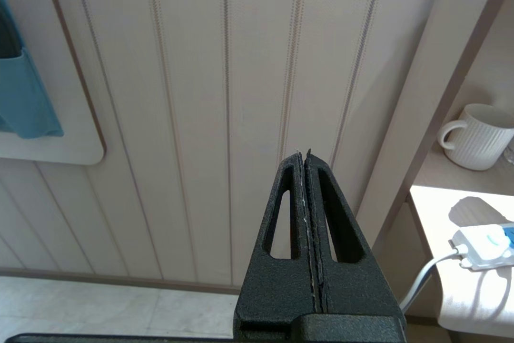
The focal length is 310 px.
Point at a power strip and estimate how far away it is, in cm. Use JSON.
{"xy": [513, 243], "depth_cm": 39.9}
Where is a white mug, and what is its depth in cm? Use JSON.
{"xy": [477, 142], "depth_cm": 52.3}
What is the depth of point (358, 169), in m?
0.714
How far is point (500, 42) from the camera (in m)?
0.504
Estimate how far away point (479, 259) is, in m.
0.387
